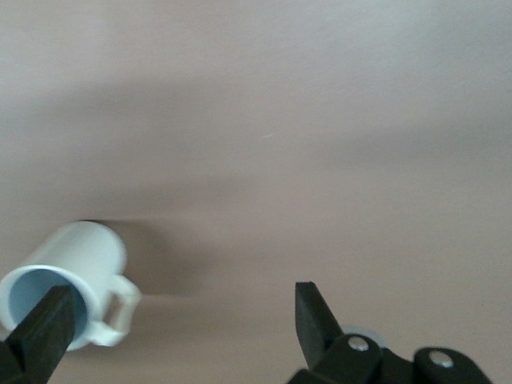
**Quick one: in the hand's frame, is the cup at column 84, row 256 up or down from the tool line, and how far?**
5.5 centimeters down.

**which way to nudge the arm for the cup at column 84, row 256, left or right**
Left.

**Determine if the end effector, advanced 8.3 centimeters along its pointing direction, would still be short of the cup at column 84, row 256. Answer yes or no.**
Yes.

